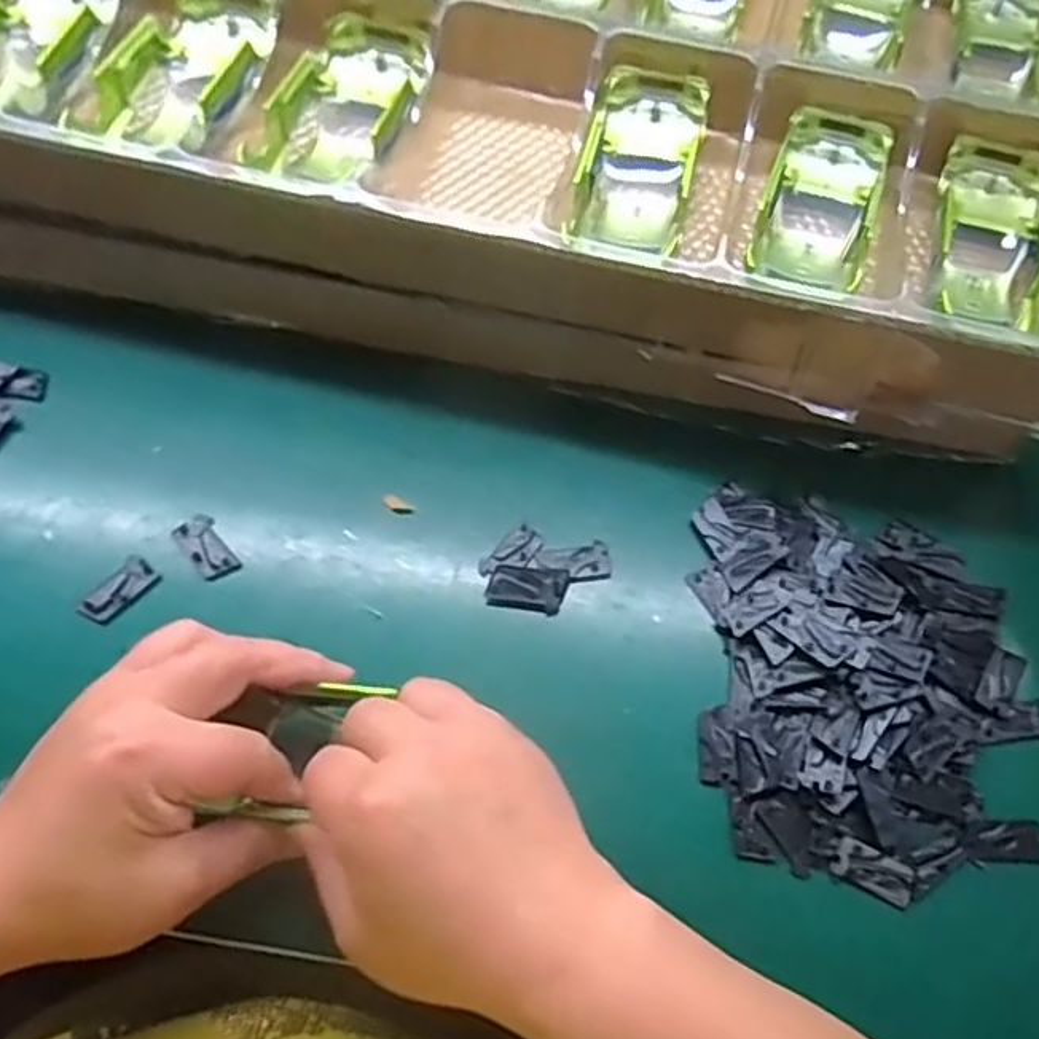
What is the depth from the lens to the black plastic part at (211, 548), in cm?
43.3
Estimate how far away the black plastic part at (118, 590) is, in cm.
42.1
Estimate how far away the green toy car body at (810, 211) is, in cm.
45.6
